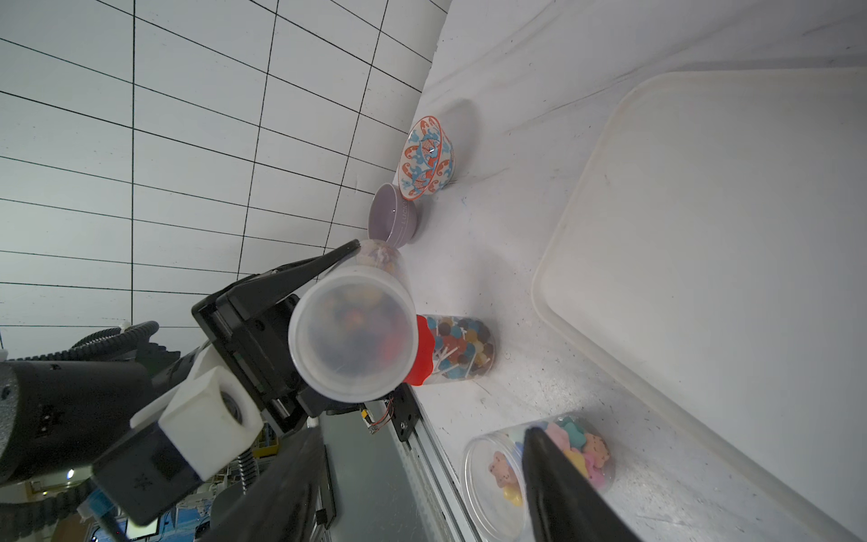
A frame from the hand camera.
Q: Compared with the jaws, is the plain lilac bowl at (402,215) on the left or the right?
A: Left.
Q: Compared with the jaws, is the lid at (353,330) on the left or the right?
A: Left.
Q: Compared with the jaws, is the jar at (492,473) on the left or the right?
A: Right.
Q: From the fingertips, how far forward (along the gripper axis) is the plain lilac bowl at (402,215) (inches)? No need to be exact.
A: 17 in.
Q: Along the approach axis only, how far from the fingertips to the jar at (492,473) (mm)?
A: 86 mm.
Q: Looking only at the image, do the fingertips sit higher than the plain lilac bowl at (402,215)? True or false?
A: False.
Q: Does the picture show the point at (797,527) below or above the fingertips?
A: Below.
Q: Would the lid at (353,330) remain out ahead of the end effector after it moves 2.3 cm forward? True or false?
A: True.
